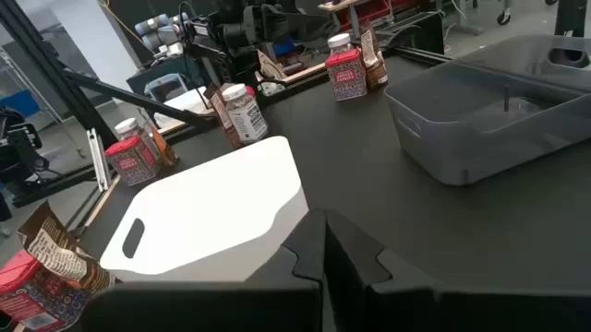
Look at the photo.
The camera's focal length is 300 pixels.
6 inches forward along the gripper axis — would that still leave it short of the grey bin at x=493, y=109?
Yes
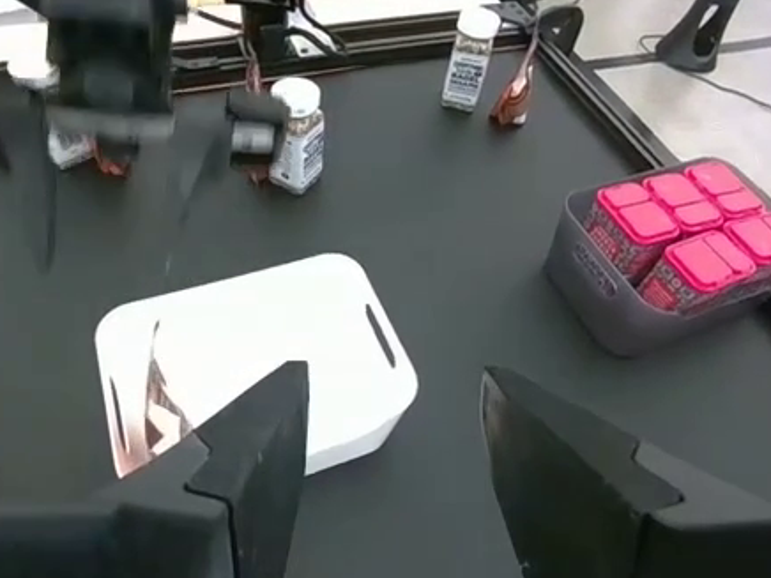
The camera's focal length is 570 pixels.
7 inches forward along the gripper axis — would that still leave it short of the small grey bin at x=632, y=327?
Yes
